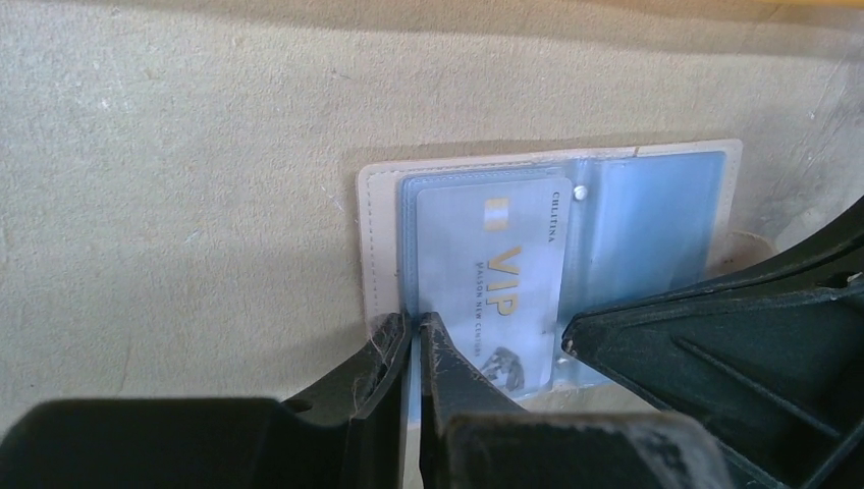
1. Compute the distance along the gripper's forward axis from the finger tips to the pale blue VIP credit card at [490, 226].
I'd say 2.8 cm.
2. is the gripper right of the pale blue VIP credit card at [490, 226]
nope
